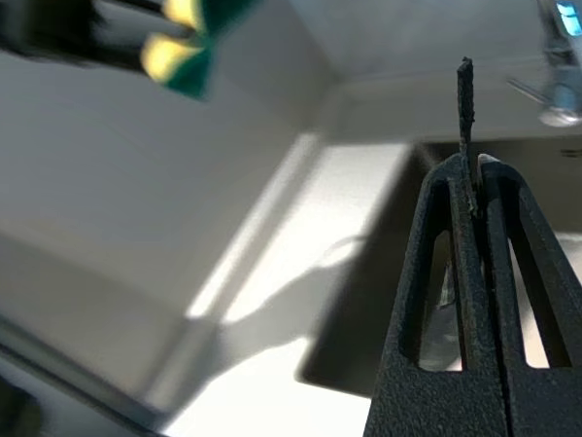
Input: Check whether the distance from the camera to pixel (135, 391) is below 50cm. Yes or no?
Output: No
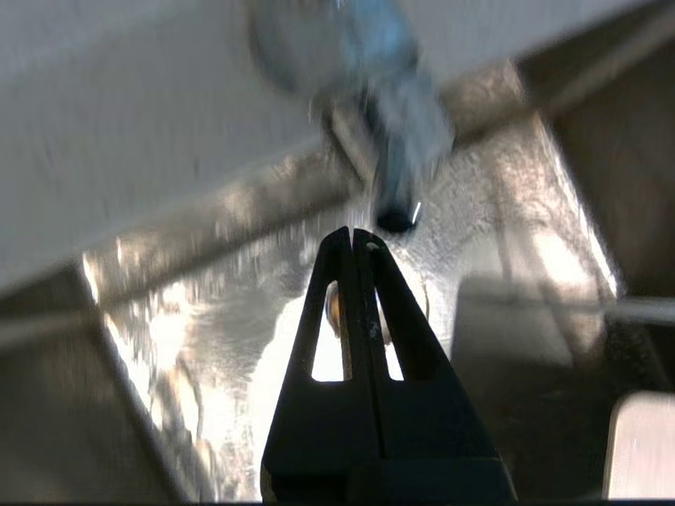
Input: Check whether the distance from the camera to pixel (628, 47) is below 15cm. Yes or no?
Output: No
